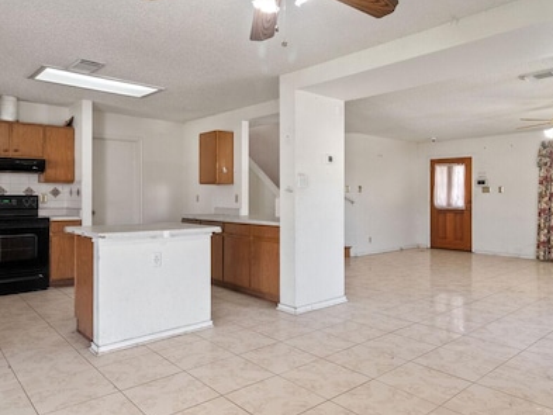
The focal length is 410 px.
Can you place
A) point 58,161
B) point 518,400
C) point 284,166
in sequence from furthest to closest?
point 58,161
point 284,166
point 518,400

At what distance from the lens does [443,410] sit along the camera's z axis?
2291mm

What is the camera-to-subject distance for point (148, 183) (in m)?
6.46

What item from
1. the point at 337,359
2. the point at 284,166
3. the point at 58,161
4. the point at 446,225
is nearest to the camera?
the point at 337,359

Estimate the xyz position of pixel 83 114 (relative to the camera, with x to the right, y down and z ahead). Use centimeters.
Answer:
(-250, -120, 521)

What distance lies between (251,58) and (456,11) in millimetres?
1688

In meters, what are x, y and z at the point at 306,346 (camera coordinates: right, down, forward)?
(0.22, 1.08, 3.23)

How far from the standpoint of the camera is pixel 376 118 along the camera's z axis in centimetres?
651

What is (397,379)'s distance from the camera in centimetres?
267

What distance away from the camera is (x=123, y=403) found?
7.52ft

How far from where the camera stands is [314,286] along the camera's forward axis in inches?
169

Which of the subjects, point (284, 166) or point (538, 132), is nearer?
point (284, 166)

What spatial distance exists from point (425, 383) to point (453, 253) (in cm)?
648

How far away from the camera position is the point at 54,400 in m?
2.31

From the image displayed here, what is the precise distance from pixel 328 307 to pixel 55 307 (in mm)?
2880

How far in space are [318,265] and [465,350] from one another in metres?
1.60

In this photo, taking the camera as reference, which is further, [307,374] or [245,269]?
[245,269]

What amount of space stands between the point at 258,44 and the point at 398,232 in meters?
6.62

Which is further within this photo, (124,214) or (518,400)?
(124,214)

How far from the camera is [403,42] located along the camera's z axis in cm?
325

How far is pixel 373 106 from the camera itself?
5.62 meters

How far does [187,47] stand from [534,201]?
7167 mm

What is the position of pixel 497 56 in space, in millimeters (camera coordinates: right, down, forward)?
(1675, -1148, 3205)
